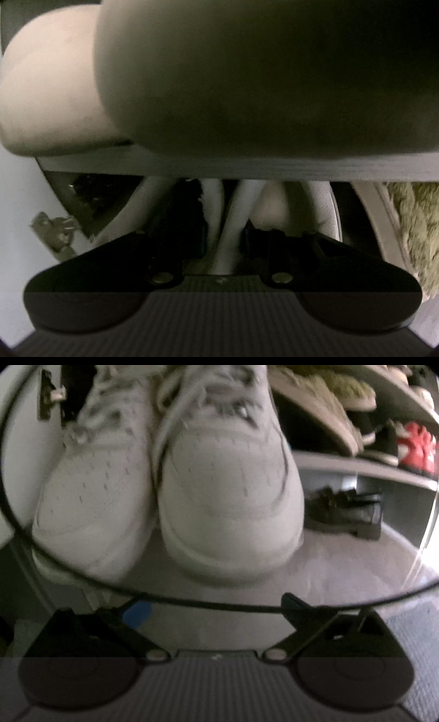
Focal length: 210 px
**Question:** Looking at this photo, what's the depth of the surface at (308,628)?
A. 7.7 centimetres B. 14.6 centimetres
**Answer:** A. 7.7 centimetres

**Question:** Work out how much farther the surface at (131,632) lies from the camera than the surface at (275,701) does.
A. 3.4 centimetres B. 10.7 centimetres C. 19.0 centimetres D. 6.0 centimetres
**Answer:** A. 3.4 centimetres

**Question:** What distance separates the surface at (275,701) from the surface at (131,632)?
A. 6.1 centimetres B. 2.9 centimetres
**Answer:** A. 6.1 centimetres

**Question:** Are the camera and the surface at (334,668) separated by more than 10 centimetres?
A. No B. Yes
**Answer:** A. No

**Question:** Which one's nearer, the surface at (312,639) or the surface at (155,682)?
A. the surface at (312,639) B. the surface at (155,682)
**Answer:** B. the surface at (155,682)

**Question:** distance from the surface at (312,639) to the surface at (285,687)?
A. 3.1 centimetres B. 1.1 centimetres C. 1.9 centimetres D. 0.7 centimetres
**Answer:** A. 3.1 centimetres

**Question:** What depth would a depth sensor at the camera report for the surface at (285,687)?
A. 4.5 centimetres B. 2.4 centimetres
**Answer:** A. 4.5 centimetres

